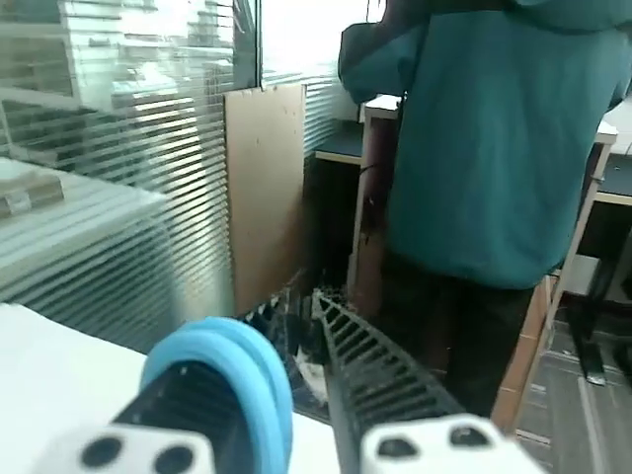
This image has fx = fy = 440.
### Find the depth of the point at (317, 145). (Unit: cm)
That's 156.1 cm.

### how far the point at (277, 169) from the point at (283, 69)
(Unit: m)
Around 0.278 m.

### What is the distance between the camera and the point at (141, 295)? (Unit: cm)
92.4 cm from the camera.

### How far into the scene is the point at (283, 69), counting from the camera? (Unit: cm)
The point at (283, 69) sits about 125.2 cm away.

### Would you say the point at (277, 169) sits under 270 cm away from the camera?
yes

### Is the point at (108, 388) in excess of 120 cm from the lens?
no

